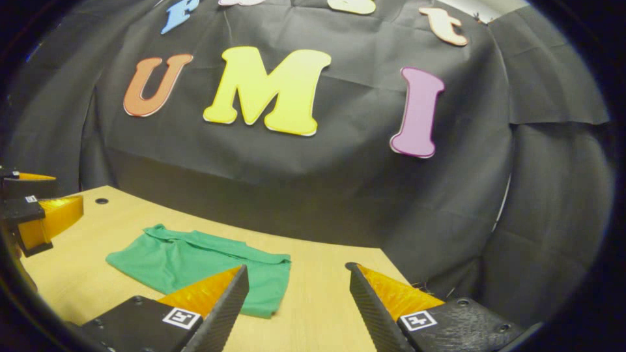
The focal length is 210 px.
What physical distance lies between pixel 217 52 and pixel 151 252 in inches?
28.23

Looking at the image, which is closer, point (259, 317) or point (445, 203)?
point (259, 317)

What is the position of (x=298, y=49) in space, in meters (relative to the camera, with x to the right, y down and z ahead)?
(-0.042, -0.459, 0.547)

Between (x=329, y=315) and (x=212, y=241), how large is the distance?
1.169 feet

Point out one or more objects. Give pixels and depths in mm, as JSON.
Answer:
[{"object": "green shirt", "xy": [190, 261], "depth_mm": 369}]

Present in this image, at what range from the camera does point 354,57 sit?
54.5cm

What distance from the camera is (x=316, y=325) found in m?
0.279

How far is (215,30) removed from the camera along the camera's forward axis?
53.5 centimetres

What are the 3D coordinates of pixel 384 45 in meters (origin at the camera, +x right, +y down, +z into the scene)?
(0.249, -0.499, 0.540)

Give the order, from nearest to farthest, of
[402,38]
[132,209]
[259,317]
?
[259,317] < [132,209] < [402,38]

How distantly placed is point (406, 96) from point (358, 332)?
664 mm

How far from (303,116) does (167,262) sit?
21.14 inches

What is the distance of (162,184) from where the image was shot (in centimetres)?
55.9

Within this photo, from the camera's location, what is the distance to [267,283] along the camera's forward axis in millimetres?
370

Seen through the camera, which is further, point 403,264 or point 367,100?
point 403,264

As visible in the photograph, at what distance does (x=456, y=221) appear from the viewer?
0.548 meters

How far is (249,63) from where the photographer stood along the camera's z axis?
544mm

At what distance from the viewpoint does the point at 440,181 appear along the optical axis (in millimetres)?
560
